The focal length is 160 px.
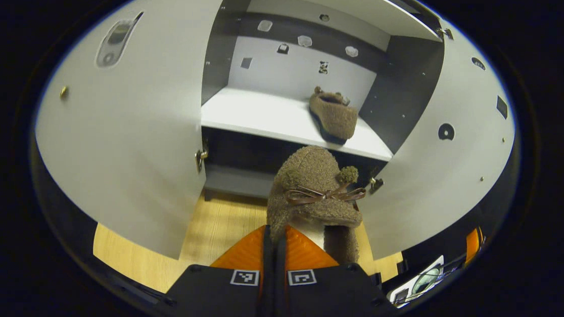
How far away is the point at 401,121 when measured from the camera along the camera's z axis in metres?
0.416

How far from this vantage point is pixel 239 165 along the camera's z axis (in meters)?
0.476

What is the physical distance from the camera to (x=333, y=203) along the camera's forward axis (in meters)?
0.128

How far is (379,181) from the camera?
18.81 inches

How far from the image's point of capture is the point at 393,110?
44.9cm

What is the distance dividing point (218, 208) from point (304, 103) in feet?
1.640

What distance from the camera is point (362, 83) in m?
0.481

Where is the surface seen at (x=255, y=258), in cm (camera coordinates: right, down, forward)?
(-1.5, 6.8, 7.8)

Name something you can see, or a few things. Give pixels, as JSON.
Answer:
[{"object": "cabinet shelf", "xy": [274, 117]}]

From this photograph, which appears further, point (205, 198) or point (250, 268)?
point (205, 198)

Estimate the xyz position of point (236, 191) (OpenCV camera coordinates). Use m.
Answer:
(-0.117, 0.097, 0.401)

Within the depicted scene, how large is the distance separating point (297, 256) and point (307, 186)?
8.2 centimetres

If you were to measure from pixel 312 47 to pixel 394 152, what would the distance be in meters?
0.465

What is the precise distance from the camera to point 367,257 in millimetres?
421

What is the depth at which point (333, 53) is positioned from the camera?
40.3cm

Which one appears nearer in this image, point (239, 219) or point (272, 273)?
point (272, 273)

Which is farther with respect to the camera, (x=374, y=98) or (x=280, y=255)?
(x=374, y=98)

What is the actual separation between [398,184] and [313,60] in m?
0.510
